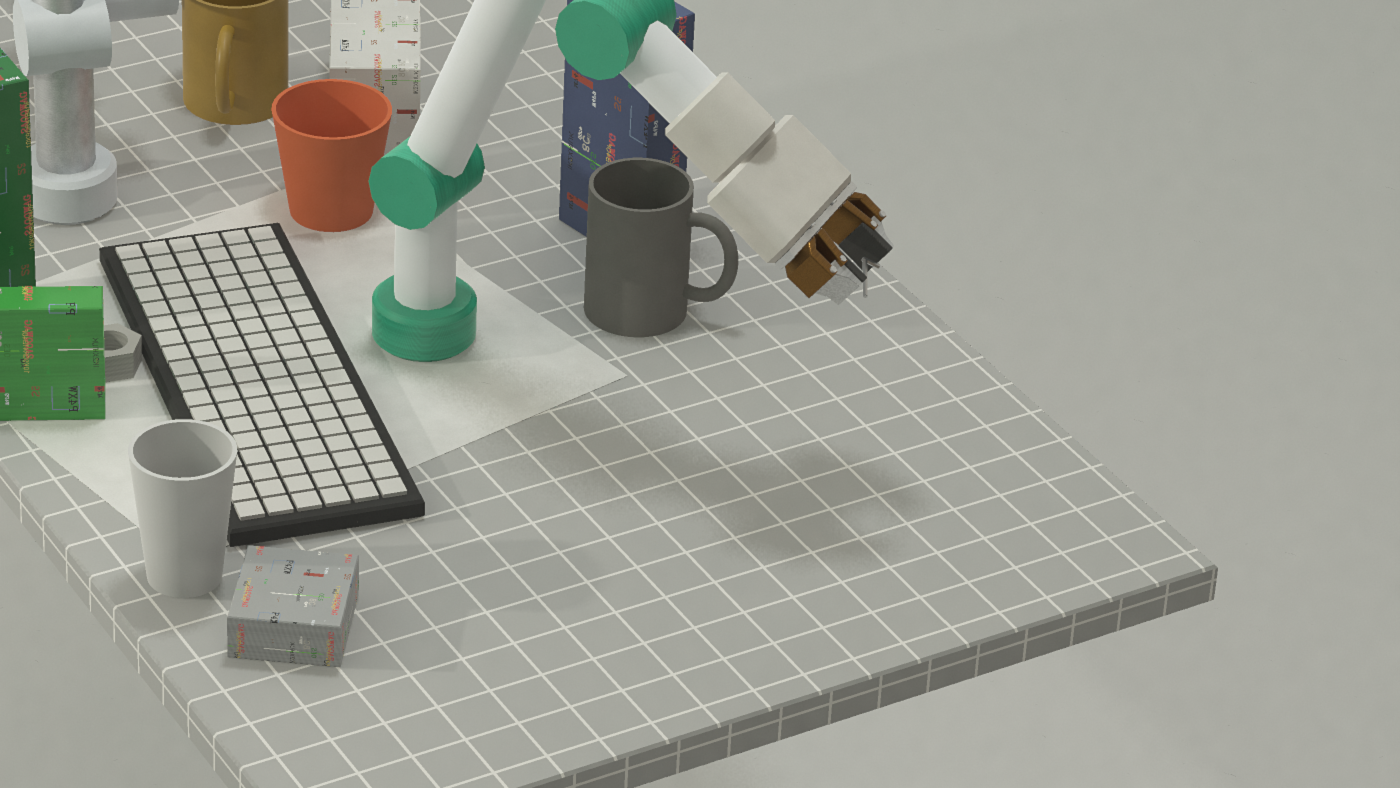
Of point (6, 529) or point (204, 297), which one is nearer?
point (204, 297)

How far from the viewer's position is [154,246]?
3.27 meters

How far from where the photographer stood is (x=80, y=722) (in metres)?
3.97

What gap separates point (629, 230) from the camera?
10.454 feet

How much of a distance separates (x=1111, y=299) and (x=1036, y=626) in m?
1.66

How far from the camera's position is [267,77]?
3.44 m

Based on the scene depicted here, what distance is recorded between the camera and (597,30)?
2.95 metres

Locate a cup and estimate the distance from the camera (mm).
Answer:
(330, 150), 3278 mm

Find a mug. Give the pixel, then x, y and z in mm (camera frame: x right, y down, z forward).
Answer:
(234, 58), at (-339, -245, 3416)

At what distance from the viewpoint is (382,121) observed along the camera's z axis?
3.33 metres

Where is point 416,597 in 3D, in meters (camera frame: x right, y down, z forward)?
(-0.180, 0.129, 2.968)

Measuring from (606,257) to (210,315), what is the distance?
273 mm

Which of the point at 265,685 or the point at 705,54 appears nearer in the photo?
the point at 265,685

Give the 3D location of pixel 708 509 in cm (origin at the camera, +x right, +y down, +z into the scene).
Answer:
(0.6, 7.6, 306.5)

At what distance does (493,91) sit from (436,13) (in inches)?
21.32

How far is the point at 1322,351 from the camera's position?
455.3cm

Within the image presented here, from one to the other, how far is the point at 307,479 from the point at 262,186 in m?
0.40

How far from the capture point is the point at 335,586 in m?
2.92

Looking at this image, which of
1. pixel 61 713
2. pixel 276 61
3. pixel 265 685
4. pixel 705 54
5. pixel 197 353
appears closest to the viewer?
pixel 265 685
